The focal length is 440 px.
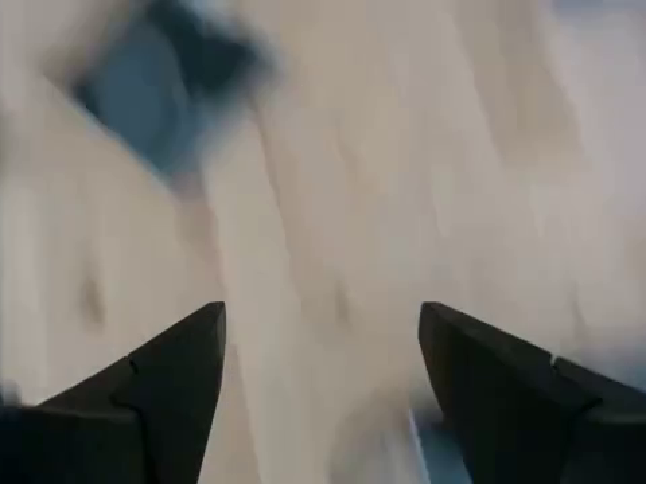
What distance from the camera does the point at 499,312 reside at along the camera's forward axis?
0.258m

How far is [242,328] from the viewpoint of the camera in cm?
27.9

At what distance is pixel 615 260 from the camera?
10.04 inches

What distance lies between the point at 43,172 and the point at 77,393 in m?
0.335

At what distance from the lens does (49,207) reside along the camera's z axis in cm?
31.9

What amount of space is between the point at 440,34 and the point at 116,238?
265 mm

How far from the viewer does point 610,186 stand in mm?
263

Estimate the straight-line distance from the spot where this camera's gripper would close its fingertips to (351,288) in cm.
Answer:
16.5

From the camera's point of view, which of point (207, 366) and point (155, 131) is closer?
point (207, 366)

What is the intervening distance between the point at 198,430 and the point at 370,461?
0.659 feet

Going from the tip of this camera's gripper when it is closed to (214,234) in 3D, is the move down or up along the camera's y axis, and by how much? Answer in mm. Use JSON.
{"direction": "up", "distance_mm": 24}

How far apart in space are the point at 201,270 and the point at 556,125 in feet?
0.788

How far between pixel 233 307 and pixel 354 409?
0.323 feet

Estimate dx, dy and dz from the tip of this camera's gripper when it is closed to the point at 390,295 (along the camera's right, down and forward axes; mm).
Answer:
(40, 13, 160)

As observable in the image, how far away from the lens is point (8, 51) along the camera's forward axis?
0.354 m

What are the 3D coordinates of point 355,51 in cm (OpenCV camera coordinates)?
(2.2, -13.1, 30.3)

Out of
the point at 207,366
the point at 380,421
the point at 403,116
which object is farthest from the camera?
the point at 403,116

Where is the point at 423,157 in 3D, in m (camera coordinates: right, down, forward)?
(0.062, -0.053, 0.282)

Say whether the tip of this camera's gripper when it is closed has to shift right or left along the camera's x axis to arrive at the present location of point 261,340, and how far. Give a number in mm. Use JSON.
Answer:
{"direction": "left", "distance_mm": 40}

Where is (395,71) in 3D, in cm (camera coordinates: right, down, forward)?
(4.7, -11.3, 29.5)

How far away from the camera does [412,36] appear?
29.8 cm

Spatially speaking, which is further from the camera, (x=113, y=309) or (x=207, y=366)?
(x=113, y=309)

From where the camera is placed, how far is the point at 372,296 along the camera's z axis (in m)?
0.271

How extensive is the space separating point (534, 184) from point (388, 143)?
90mm

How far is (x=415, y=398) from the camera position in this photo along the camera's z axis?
257mm

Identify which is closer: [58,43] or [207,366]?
[207,366]

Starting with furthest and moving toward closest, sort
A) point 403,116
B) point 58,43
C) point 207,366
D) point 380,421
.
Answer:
point 58,43 > point 403,116 > point 380,421 > point 207,366
